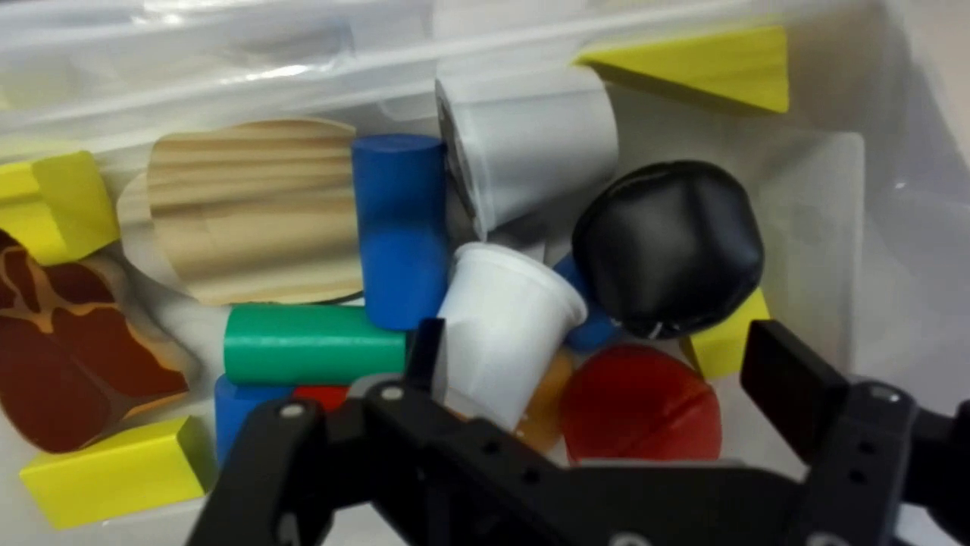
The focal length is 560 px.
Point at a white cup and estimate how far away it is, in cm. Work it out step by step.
Pixel: (504, 334)
Endpoints: (442, 303), (548, 367)
Apparent size = √((548 - 442)² + (367 - 303)²) = 124 px
Real size ≈ 3.9 cm
Depth = focal length × real size / apparent size = 560 × 3.9 / 124 = 17.6 cm
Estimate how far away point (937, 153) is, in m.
0.207
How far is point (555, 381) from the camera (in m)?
0.203
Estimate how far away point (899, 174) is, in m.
0.209
